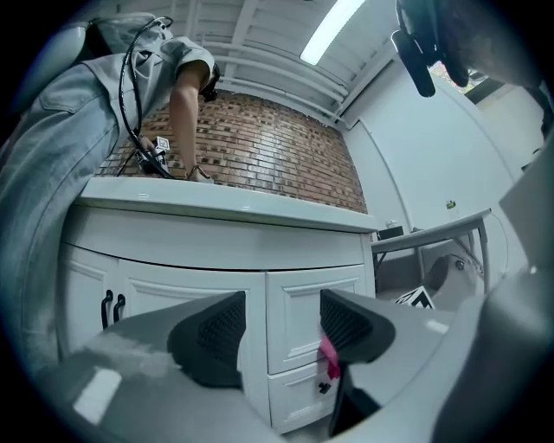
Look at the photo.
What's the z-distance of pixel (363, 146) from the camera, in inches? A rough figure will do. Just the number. 52
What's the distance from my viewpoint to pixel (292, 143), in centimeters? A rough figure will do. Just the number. 111
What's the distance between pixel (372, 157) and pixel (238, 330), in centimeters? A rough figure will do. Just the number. 177
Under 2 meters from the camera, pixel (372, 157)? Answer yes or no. yes
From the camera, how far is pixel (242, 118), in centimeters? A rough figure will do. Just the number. 100
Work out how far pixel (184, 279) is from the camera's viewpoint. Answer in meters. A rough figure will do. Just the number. 0.18
